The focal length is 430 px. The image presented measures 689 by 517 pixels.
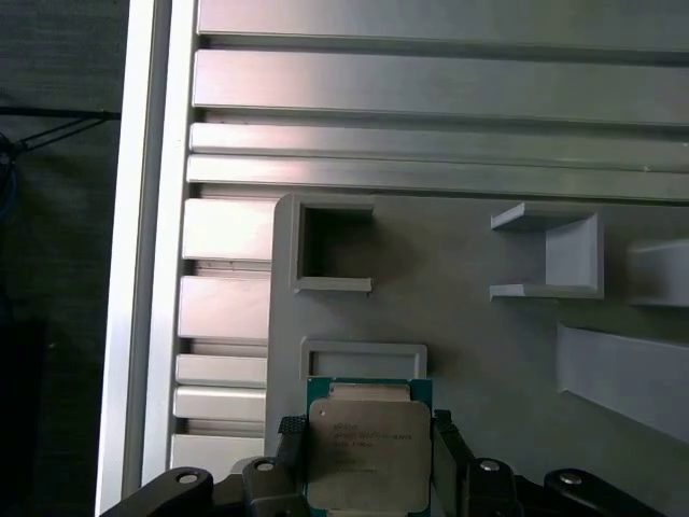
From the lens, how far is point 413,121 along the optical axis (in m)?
0.223

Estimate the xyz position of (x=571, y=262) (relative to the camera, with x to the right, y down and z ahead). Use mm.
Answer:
(101, 0, 187)

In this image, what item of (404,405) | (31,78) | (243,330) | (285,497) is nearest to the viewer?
(285,497)

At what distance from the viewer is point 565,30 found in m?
0.223

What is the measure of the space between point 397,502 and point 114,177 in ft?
3.811

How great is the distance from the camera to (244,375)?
0.705ft

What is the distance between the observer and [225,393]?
215 mm

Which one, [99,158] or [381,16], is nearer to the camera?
[381,16]

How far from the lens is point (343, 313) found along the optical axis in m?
0.209

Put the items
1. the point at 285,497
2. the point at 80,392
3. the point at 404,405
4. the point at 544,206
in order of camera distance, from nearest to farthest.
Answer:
the point at 285,497, the point at 404,405, the point at 544,206, the point at 80,392

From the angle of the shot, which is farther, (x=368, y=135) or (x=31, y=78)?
(x=31, y=78)

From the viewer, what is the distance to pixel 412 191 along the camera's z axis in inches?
8.63

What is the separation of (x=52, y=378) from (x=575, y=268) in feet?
4.027

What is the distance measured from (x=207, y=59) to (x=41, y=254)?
110.3 cm

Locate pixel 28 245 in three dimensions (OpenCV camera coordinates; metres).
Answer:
(-0.801, -0.046, 1.078)

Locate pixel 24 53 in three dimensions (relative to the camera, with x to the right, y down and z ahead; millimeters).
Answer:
(-847, -558, 1125)

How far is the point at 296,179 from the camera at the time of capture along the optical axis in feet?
0.722

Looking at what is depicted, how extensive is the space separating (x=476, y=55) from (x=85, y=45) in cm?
126.1

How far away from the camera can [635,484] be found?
204 millimetres

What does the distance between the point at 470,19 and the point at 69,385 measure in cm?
119.2

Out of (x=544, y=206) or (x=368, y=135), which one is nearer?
(x=544, y=206)

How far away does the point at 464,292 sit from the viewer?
0.209 metres

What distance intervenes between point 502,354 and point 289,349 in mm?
104
